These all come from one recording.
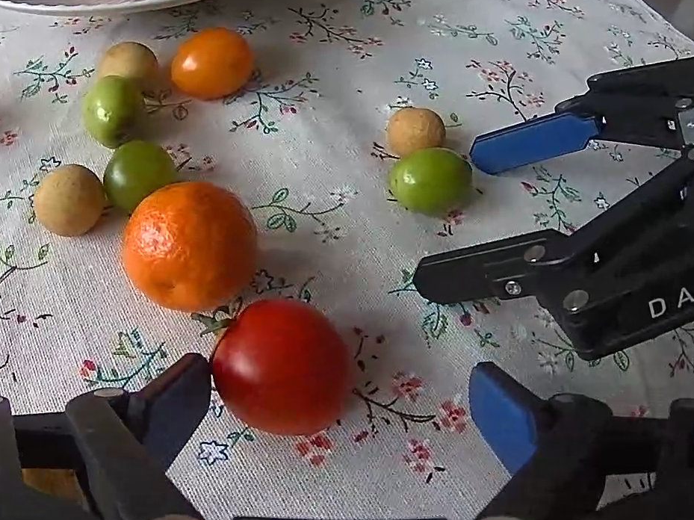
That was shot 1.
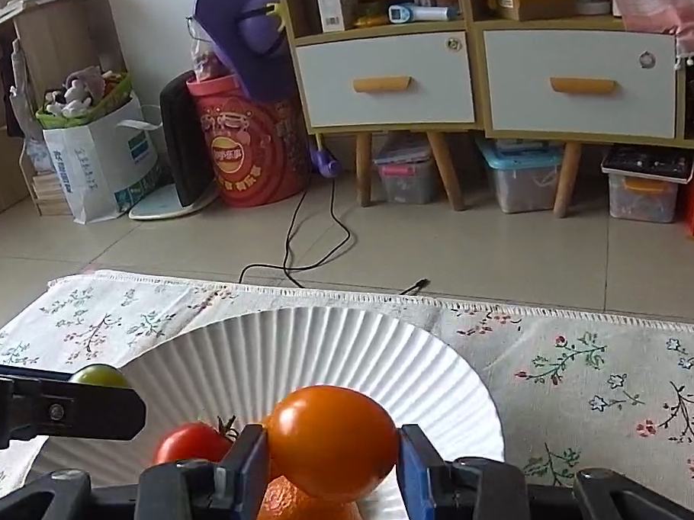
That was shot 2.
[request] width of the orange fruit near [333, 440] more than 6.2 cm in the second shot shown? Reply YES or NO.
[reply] NO
